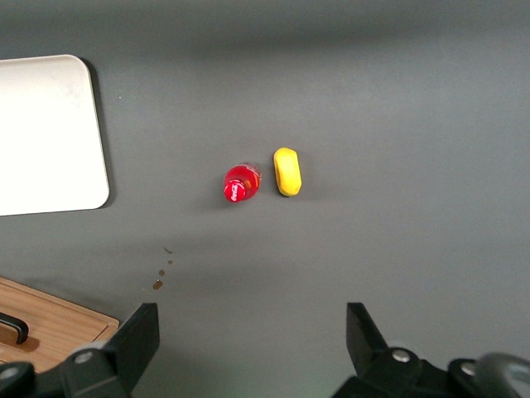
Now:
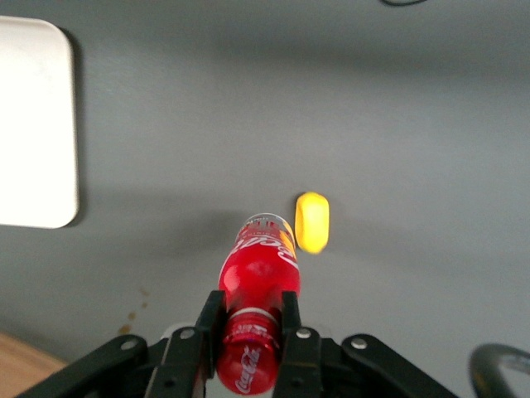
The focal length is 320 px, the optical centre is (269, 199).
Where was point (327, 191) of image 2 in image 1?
[295, 145]
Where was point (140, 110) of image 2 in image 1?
[145, 108]
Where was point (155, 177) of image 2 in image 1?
[163, 157]
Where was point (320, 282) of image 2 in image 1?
[305, 221]
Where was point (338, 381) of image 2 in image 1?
on the gripper
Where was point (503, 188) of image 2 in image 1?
[438, 121]
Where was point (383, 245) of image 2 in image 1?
[350, 183]
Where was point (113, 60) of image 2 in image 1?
[120, 74]
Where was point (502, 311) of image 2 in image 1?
[460, 224]
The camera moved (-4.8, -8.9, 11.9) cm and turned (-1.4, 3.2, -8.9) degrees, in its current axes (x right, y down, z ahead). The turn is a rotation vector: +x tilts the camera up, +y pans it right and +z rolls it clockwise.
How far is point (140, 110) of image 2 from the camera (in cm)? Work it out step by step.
Match in image 1: (145, 108)
Lens distortion: small
Corrected for the turn = (145, 108) rotated by (1.4, -3.2, 8.9) degrees = (140, 77)
Shift in y = 77 − 110 = -33 px
Pixels from centre = 77 − 199 = -122 px
Depth = (focal length × move down − pixels from centre × move ahead) ÷ shift = (320 × (-8.9) − (-122) × 11.9) ÷ (-33) = (-2848 − (-1451.8)) ÷ (-33) = -1396.2 ÷ (-33) = 42.3 cm
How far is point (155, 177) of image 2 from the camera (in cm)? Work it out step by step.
Match in image 1: (163, 157)
Lens distortion: small
Corrected for the turn = (163, 157) rotated by (1.4, -3.2, 8.9) degrees = (151, 130)
Shift in y = 130 − 177 = -47 px
Pixels from centre = 130 − 199 = -69 px
Depth = (focal length × move down − pixels from centre × move ahead) ÷ shift = (320 × (-8.9) − (-69) × 11.9) ÷ (-47) = (-2848 − (-821.1)) ÷ (-47) = -2026.9 ÷ (-47) = 43.1 cm
